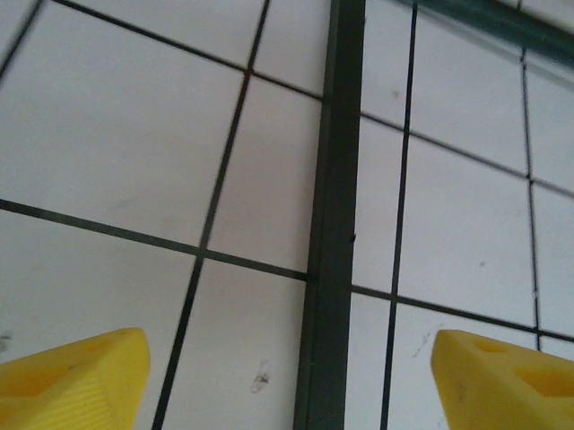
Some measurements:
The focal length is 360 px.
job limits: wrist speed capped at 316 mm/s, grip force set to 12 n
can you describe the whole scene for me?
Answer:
the view is of a pale tiled surface with dark lines between the tiles and a few small marks or scuffs on it. a thick dark green bar runs from top to bottom, and another greenish bar crosses the top right corner. two blurry yellow gripper fingers poke in at the bottom corners.
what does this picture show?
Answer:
it shows white-ish tiles with dark grout lines and a dark green bar running across them, with yellow gripper tips at the bottom corners.
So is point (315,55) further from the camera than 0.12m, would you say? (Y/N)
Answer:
Y
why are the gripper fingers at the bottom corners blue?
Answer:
they aren't blue, they're yellow.
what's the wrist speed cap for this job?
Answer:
316 mm/s
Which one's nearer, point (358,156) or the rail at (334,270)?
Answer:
the rail at (334,270)
